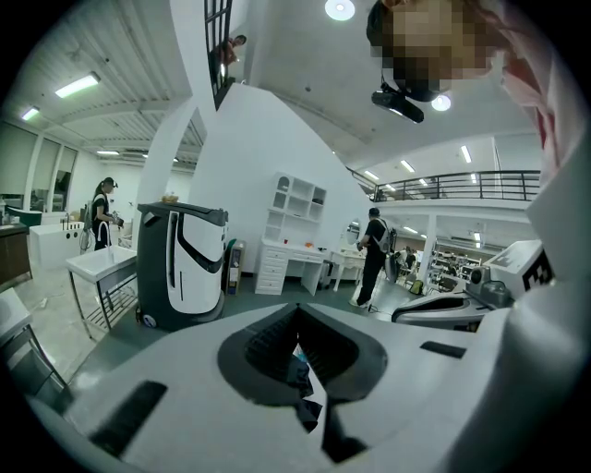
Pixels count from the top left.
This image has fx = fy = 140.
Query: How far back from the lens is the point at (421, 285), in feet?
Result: 10.1
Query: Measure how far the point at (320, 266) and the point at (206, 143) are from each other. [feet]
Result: 9.3
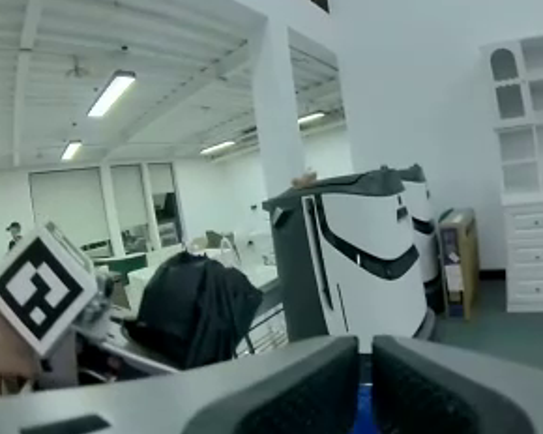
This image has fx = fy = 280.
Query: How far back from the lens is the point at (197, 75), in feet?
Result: 10.4
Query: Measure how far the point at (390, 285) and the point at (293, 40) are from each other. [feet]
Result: 7.1
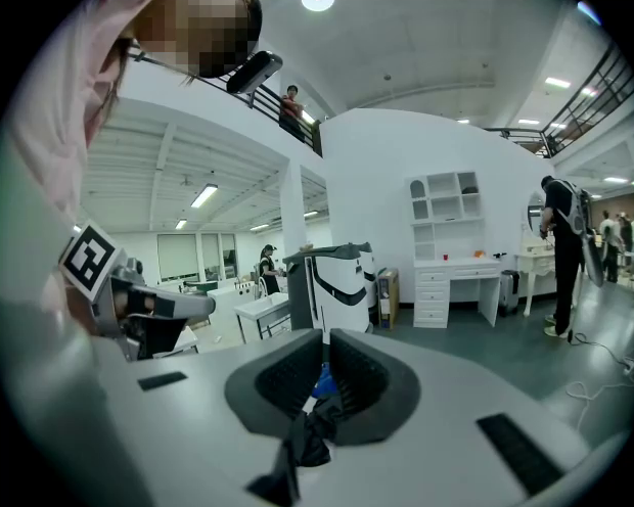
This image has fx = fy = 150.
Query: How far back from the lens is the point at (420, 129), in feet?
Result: 5.4
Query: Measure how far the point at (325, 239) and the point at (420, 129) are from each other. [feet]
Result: 13.3
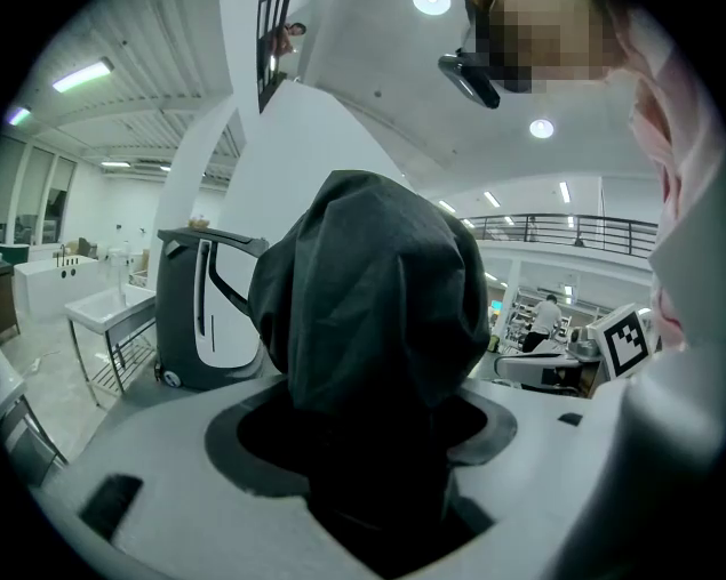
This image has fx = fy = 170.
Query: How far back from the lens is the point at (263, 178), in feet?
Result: 5.9
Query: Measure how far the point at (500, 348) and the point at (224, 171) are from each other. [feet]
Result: 25.9
